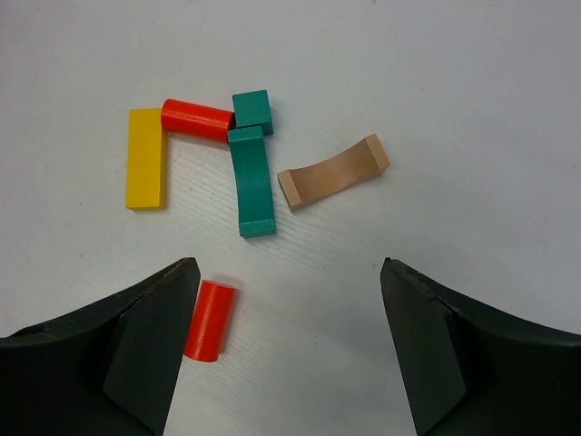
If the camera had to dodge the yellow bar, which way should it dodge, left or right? right
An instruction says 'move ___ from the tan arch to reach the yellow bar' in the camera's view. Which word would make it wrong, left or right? right
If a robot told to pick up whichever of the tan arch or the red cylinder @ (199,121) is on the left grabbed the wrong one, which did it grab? the tan arch
